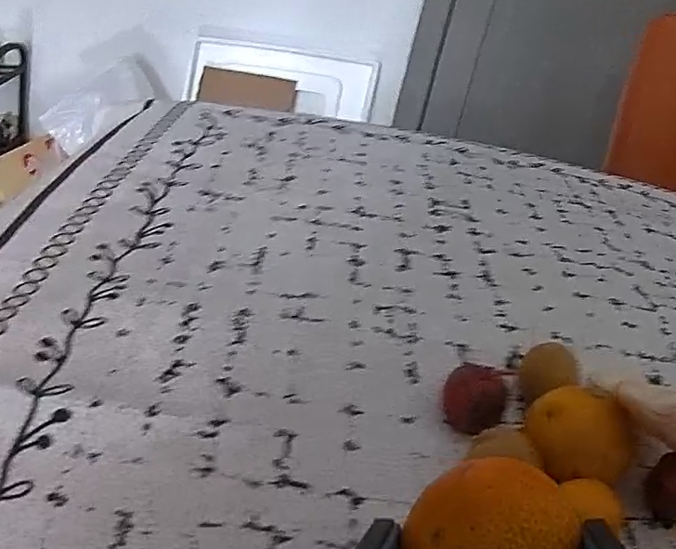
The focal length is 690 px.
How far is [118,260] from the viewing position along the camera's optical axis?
0.983 feet

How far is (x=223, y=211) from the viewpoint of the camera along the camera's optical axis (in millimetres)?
361

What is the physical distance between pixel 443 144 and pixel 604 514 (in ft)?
1.245

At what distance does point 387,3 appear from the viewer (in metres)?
1.610

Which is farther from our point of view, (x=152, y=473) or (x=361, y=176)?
(x=361, y=176)

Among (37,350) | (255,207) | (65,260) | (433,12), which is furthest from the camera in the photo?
(433,12)

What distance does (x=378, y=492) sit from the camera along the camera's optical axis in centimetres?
20.6

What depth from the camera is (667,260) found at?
0.402 meters

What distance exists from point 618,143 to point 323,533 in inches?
25.01

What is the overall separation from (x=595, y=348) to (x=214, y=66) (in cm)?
154.5

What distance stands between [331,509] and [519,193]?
310 mm

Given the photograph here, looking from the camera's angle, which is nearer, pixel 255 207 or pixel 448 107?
pixel 255 207

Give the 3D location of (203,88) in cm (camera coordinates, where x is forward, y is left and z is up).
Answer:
(168.0, 34.9, 46.6)

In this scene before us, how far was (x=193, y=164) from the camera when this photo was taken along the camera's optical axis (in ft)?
1.338

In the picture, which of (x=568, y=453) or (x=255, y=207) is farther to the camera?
(x=255, y=207)

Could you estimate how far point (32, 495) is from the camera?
183 millimetres

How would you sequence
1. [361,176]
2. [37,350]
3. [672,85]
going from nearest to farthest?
[37,350] → [361,176] → [672,85]

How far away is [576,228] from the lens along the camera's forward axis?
414mm

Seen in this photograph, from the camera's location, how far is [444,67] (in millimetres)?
1667

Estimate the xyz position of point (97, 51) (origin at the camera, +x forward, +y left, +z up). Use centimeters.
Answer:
(168.4, 65.3, 59.0)

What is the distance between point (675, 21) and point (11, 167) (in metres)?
1.436

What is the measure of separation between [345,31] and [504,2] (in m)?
0.392

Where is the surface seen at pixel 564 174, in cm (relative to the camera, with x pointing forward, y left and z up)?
(51.8, -17.4, 8.2)
